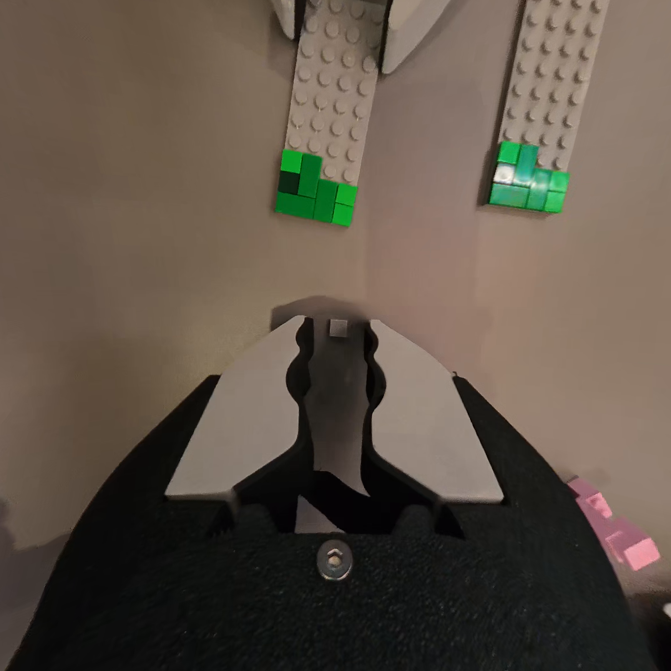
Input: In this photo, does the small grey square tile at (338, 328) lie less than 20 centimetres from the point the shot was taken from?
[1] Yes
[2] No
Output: [1]
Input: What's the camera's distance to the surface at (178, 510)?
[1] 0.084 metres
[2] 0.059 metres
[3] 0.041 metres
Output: [2]
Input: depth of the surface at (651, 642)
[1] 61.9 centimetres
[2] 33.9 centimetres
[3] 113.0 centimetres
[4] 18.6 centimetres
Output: [4]
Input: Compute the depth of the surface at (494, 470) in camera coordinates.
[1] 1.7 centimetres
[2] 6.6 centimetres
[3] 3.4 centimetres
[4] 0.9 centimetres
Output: [2]
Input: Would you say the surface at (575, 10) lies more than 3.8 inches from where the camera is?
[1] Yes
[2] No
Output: [1]
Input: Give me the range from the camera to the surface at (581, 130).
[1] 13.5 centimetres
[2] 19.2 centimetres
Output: [1]
